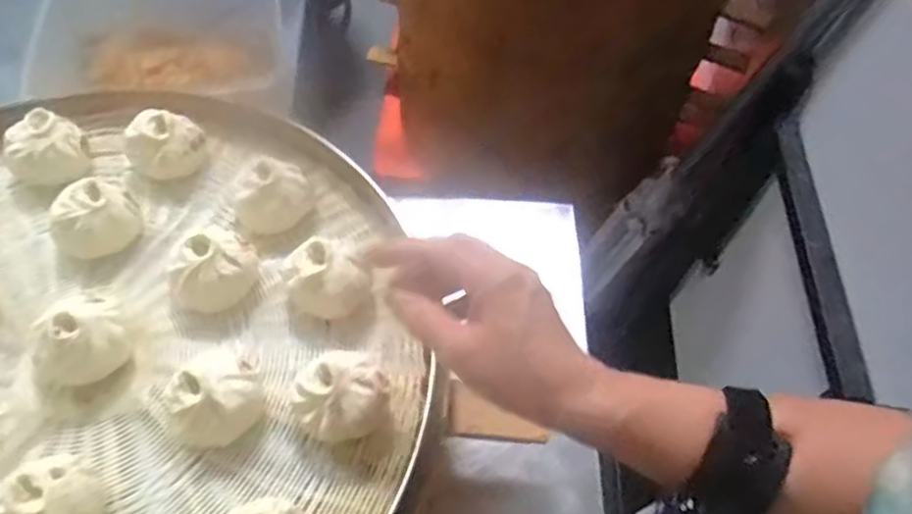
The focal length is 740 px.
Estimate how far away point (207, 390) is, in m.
0.454
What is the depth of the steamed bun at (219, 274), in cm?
52.5
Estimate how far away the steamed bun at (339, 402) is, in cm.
47.6
